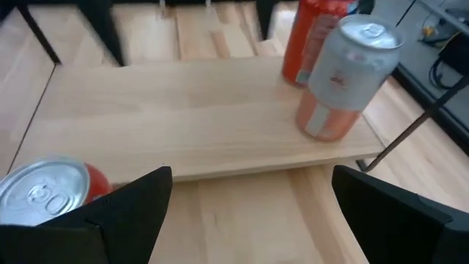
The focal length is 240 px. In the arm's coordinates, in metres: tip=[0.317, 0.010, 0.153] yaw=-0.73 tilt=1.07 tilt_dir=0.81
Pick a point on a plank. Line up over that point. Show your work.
Plank: at (196, 116)
Where the gripper would land: (233, 261)
Gap right in the picture ~ -0.051 m
Gap up in the picture ~ 0.153 m
Picture right, in the arm's axes = (cos(yaw), sin(yaw)) = (cos(-0.73), sin(-0.73)) = (0.745, -0.667)
Picture up, in the arm's axes = (-sin(yaw), cos(yaw)) = (0.667, 0.745)
Move = gap right * picture right + gap up * picture up = -0.051 * (0.745, -0.667) + 0.153 * (0.667, 0.745) = (0.064, 0.148) m
Target = tip + move = (0.317, 0.010) + (0.064, 0.148) = (0.381, 0.158) m
Distance to move = sqrt(0.064**2 + 0.148**2) = 0.161 m
Lined up before the move (within 0.02 m)? 0.161 >= 0.02, so no
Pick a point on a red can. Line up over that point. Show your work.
Red can: at (319, 13)
Where the gripper would land: (233, 261)
Gap right in the picture ~ 0.084 m
Gap up in the picture ~ 0.212 m
Picture right, in the arm's axes = (cos(yaw), sin(yaw)) = (cos(-0.73), sin(-0.73)) = (0.745, -0.667)
Picture up, in the arm's axes = (-sin(yaw), cos(yaw)) = (0.667, 0.745)
Move = gap right * picture right + gap up * picture up = 0.084 * (0.745, -0.667) + 0.212 * (0.667, 0.745) = (0.204, 0.102) m
Target = tip + move = (0.317, 0.010) + (0.204, 0.102) = (0.521, 0.112) m
Distance to move = sqrt(0.204**2 + 0.102**2) = 0.228 m
Lined up before the move (within 0.02 m)? 0.228 >= 0.02, so no
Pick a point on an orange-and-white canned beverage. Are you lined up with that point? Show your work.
Orange-and-white canned beverage: at (359, 56)
Where the gripper would land: (233, 261)
Gap right in the picture ~ 0.095 m
Gap up in the picture ~ 0.123 m
Picture right, in the arm's axes = (cos(yaw), sin(yaw)) = (cos(-0.73), sin(-0.73)) = (0.745, -0.667)
Picture up, in the arm's axes = (-sin(yaw), cos(yaw)) = (0.667, 0.745)
Move = gap right * picture right + gap up * picture up = 0.095 * (0.745, -0.667) + 0.123 * (0.667, 0.745) = (0.153, 0.028) m
Target = tip + move = (0.317, 0.010) + (0.153, 0.028) = (0.470, 0.038) m
Distance to move = sqrt(0.153**2 + 0.028**2) = 0.156 m
Lined up (within 0.02 m)? 0.156 >= 0.02, so no
